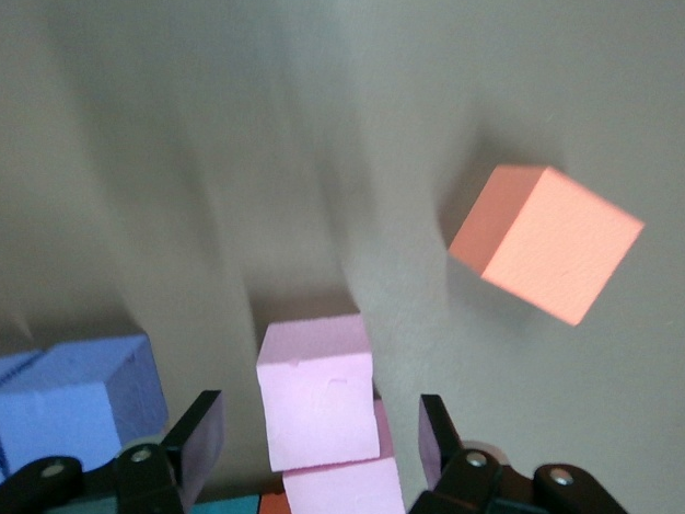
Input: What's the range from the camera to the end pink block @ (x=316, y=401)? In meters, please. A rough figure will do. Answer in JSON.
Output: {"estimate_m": 0.21}
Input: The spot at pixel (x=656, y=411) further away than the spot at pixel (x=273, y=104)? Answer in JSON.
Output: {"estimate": true}
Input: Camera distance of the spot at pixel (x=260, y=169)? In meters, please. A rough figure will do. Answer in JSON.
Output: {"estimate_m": 0.25}
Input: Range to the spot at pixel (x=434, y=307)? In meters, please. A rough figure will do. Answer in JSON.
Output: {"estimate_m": 0.27}
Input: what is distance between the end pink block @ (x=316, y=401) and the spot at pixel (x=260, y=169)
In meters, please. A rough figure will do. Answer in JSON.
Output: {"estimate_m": 0.13}
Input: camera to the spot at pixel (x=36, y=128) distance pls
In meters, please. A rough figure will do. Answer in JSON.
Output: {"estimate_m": 0.24}
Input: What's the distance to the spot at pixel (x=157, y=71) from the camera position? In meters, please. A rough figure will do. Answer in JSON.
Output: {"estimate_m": 0.24}
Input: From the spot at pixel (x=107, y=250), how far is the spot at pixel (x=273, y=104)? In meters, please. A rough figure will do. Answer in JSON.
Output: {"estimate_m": 0.13}
